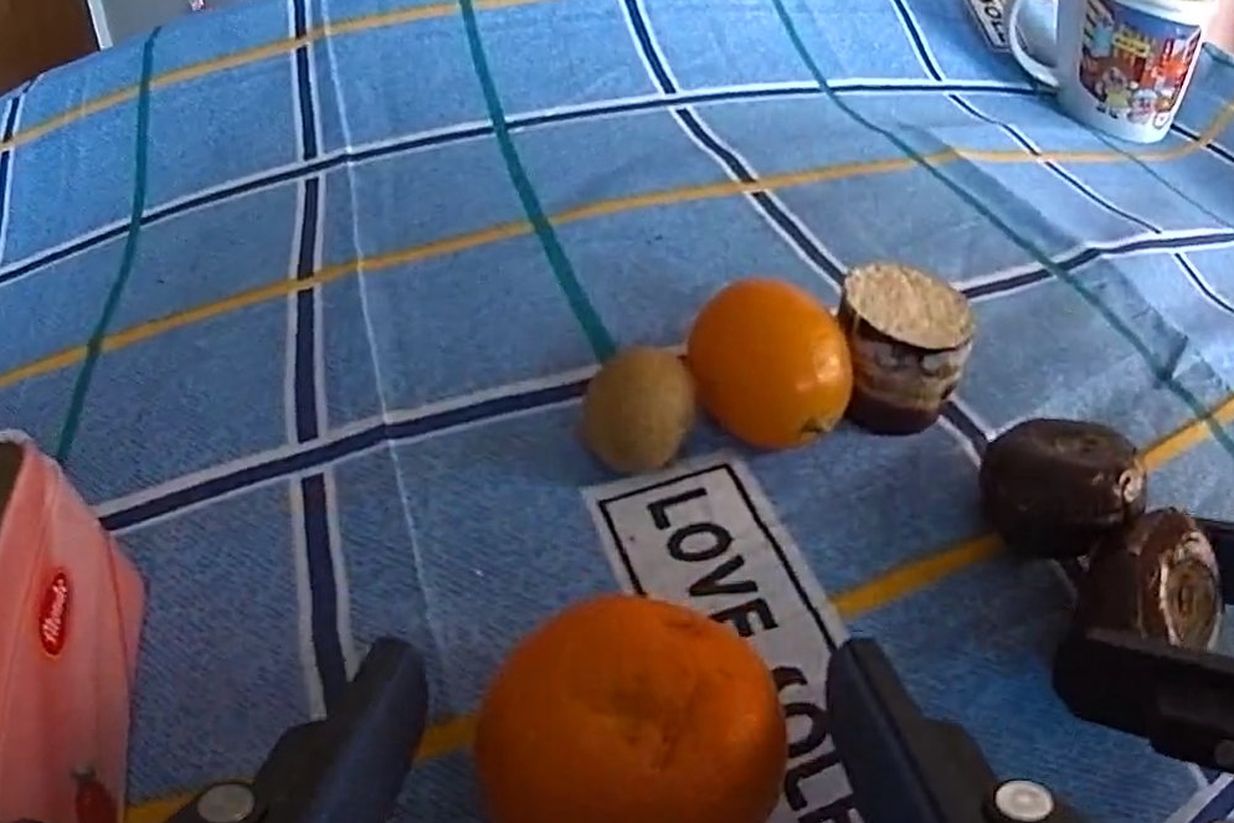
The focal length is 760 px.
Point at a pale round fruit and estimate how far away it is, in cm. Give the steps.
Position in the image: (641, 407)
Edges: (638, 346), (638, 472)
Span in the image = 472 - 346 = 126 px
Real span ~ 2.7 cm
Distance from the camera = focal length * real span / span in the image = 760 * 2.7 / 126 = 16.3 cm
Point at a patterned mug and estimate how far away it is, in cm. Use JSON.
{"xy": [1130, 15], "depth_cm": 27.0}
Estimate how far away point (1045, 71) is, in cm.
34.7
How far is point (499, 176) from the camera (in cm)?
26.3
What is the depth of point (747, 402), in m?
0.160
